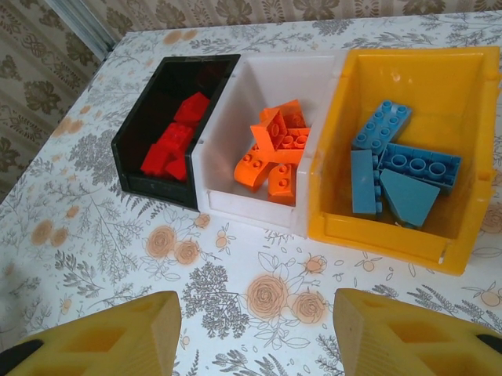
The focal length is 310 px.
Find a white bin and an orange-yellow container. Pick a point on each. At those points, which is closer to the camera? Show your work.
White bin: at (265, 80), depth ≈ 35.1 cm
Orange-yellow container: at (449, 85), depth ≈ 27.1 cm
Depths: 27.1 < 35.1
Closer: orange-yellow container
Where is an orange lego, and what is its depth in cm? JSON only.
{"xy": [281, 176], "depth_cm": 31.1}
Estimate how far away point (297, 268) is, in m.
0.293
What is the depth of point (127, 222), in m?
0.397
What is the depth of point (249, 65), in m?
0.342
